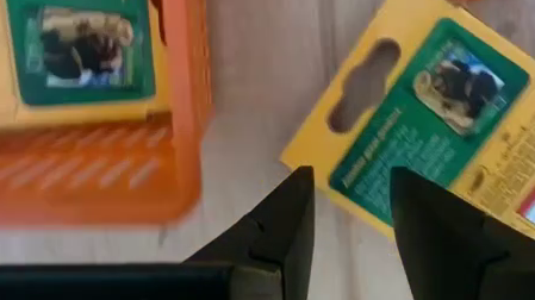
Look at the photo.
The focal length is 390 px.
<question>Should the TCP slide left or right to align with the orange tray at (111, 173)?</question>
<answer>left</answer>
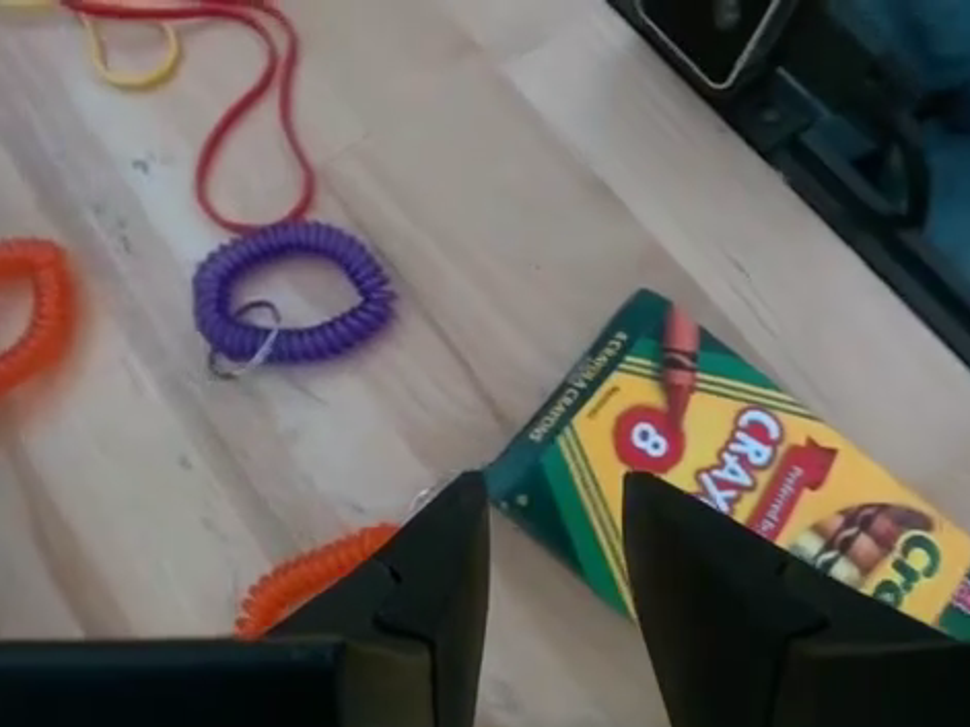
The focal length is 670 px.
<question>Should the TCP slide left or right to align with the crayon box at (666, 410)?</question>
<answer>right</answer>
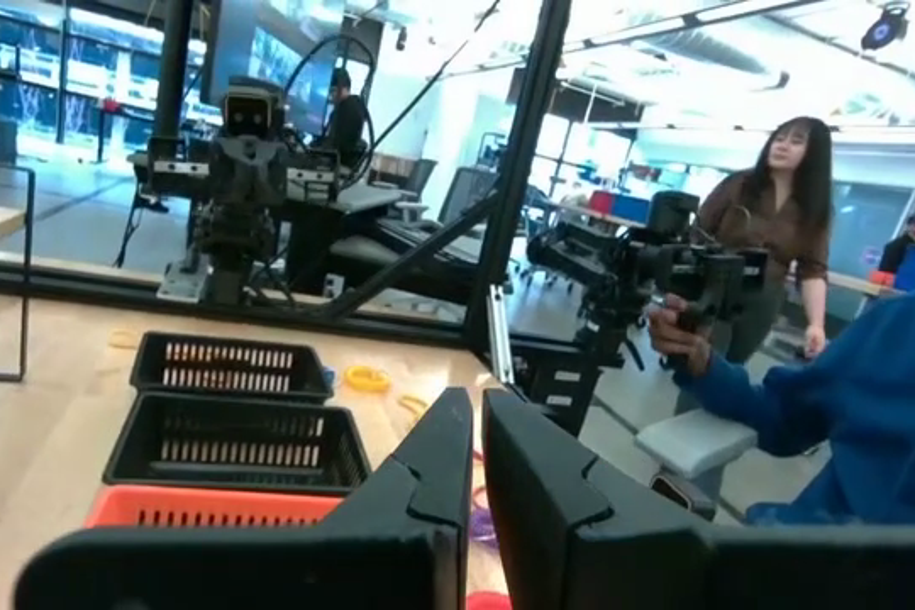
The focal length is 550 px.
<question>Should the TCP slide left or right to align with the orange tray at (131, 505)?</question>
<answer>left</answer>
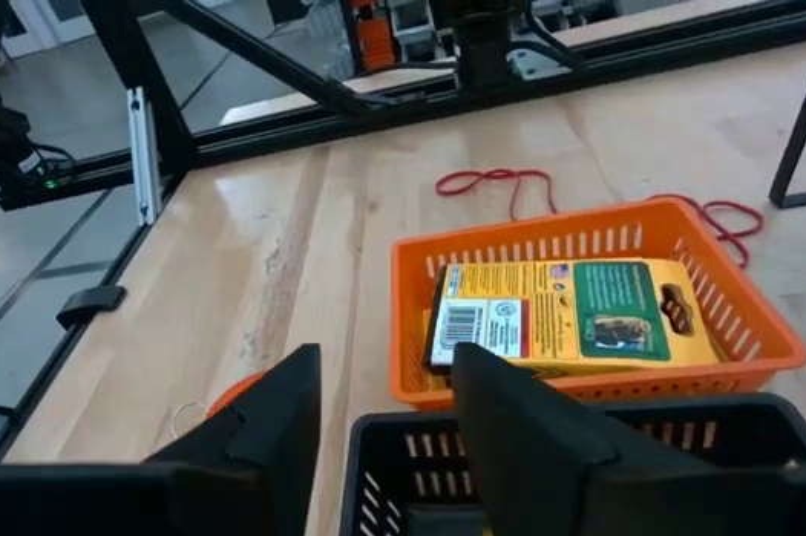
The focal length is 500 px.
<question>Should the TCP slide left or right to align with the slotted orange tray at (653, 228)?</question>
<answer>right</answer>
